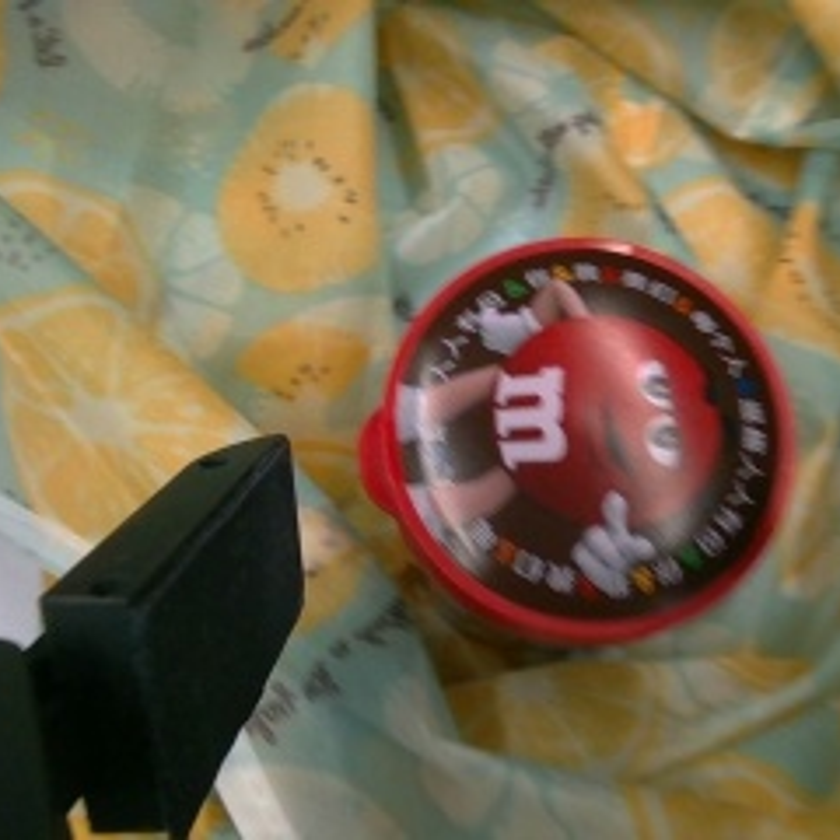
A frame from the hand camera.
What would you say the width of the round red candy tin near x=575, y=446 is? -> approx. 6.4 cm
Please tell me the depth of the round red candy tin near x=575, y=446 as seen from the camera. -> approx. 11.8 cm
